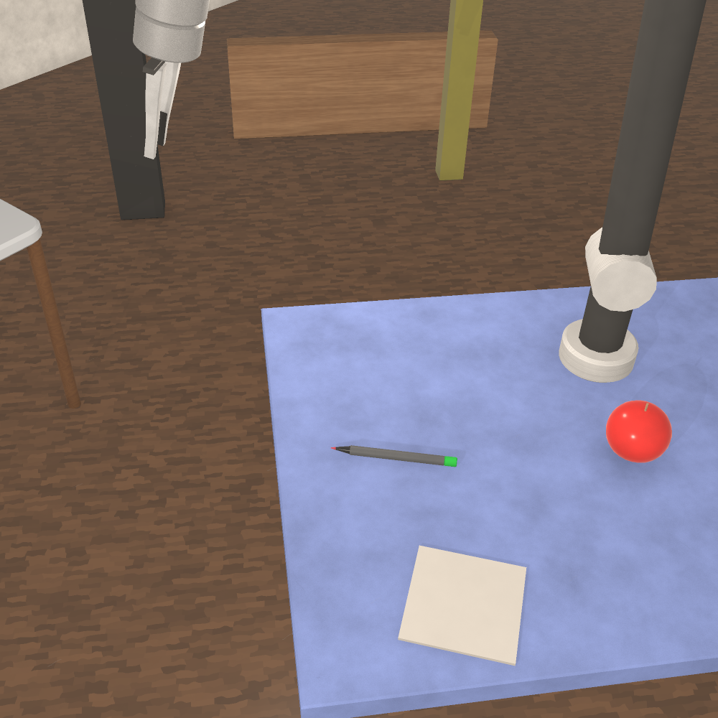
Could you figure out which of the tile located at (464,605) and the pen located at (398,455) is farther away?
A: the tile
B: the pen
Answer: B
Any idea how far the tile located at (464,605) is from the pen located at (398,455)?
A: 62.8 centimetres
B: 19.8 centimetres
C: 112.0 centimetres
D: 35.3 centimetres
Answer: B
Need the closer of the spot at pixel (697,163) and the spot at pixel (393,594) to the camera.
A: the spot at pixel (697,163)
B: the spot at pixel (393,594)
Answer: B
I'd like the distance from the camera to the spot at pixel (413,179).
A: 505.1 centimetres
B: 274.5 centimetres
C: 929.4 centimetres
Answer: B
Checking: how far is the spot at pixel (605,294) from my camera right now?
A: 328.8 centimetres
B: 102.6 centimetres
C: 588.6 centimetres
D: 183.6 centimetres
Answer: B
